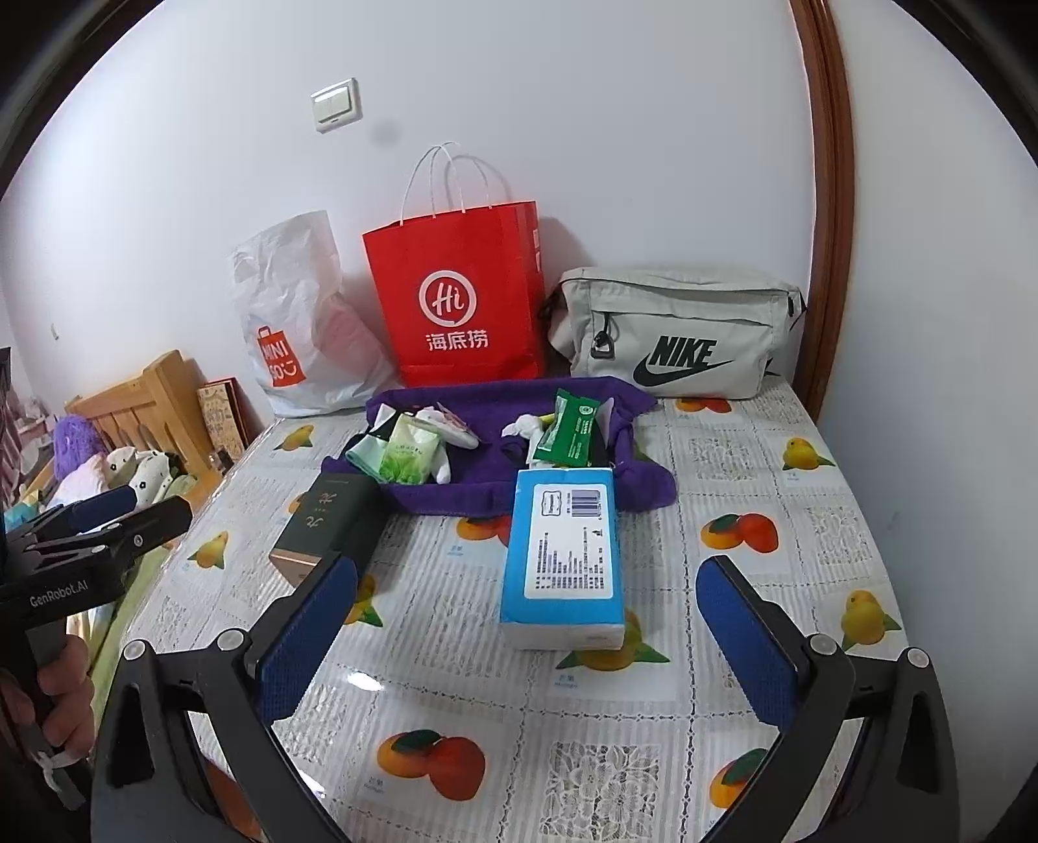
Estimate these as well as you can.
To narrow the gap between the light green tissue pack located at <410, 458> and the grey Nike pouch by nudging only the grey Nike pouch, which side of the grey Nike pouch do you touch, left or right, in the camera's view?
Answer: right
If a function returns true when its first argument is nearer the camera, does `check(the blue tissue pack located at <563, 558>, the grey Nike pouch)` return true?
Answer: yes
Would a line sliding down from the top of the photo reach the light green tissue pack located at <410, 458> before the grey Nike pouch?
Answer: no
